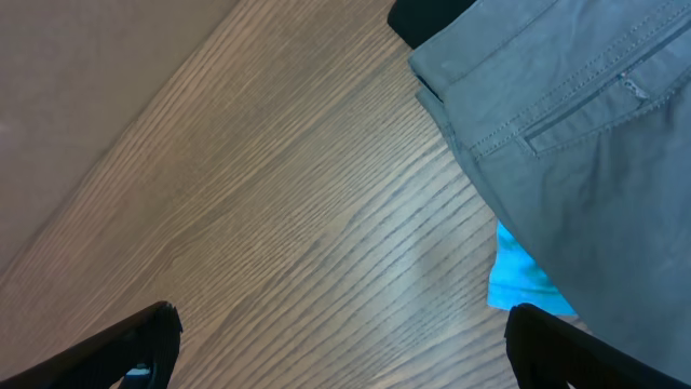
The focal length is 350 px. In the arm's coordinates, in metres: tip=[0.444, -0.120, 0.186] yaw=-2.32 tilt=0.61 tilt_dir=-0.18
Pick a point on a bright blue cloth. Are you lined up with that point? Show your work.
Bright blue cloth: pixel (518, 282)
Spot straight below the gripper: (431, 255)
Error right in the image: about 0.061 m
Error up in the image: about -0.016 m
Image right, in the arm's axes = (cos(yaw), sin(yaw)) = (cos(-2.32), sin(-2.32)) = (-0.681, -0.732)
Image up, in the arm's axes = (-sin(yaw), cos(yaw)) = (0.732, -0.681)
Move = error right * image right + error up * image up = 0.061 * (-0.681, -0.732) + (-0.016) * (0.732, -0.681) = (-0.053, -0.034) m
Target = tip + move = (0.444, -0.120) + (-0.053, -0.034) = (0.391, -0.154) m
Length of the move = sqrt((-0.053)^2 + (-0.034)^2) = 0.063 m
Lined up (within 0.02 m)? 0.063 >= 0.02, so no
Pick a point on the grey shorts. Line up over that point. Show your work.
Grey shorts: pixel (583, 142)
Spot straight below the gripper: (431, 255)
Error right in the image: about 0.100 m
Error up in the image: about 0.078 m
Image right, in the arm's axes = (cos(yaw), sin(yaw)) = (cos(-2.32), sin(-2.32)) = (-0.681, -0.732)
Image up, in the arm's axes = (-sin(yaw), cos(yaw)) = (0.732, -0.681)
Move = error right * image right + error up * image up = 0.100 * (-0.681, -0.732) + 0.078 * (0.732, -0.681) = (-0.011, -0.126) m
Target = tip + move = (0.444, -0.120) + (-0.011, -0.126) = (0.433, -0.246) m
Length of the move = sqrt((-0.011)^2 + (-0.126)^2) = 0.126 m
Already lined up (within 0.02 m)? 0.126 >= 0.02, so no
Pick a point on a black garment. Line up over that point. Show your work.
Black garment: pixel (427, 16)
Spot straight below the gripper: (431, 255)
Error right in the image: about 0.001 m
Error up in the image: about 0.191 m
Image right, in the arm's axes = (cos(yaw), sin(yaw)) = (cos(-2.32), sin(-2.32)) = (-0.681, -0.732)
Image up, in the arm's axes = (-sin(yaw), cos(yaw)) = (0.732, -0.681)
Move = error right * image right + error up * image up = 0.001 * (-0.681, -0.732) + 0.191 * (0.732, -0.681) = (0.139, -0.131) m
Target = tip + move = (0.444, -0.120) + (0.139, -0.131) = (0.583, -0.251) m
Length of the move = sqrt(0.139^2 + (-0.131)^2) = 0.191 m
Already lined up (within 0.02 m)? 0.191 >= 0.02, so no
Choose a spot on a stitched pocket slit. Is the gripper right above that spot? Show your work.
Stitched pocket slit: pixel (572, 120)
Spot straight below the gripper: (431, 255)
Error right in the image: about 0.095 m
Error up in the image: about 0.092 m
Image right, in the arm's axes = (cos(yaw), sin(yaw)) = (cos(-2.32), sin(-2.32)) = (-0.681, -0.732)
Image up, in the arm's axes = (-sin(yaw), cos(yaw)) = (0.732, -0.681)
Move = error right * image right + error up * image up = 0.095 * (-0.681, -0.732) + 0.092 * (0.732, -0.681) = (0.003, -0.132) m
Target = tip + move = (0.444, -0.120) + (0.003, -0.132) = (0.447, -0.252) m
Length of the move = sqrt(0.003^2 + (-0.132)^2) = 0.132 m
Lined up (within 0.02 m)? 0.132 >= 0.02, so no
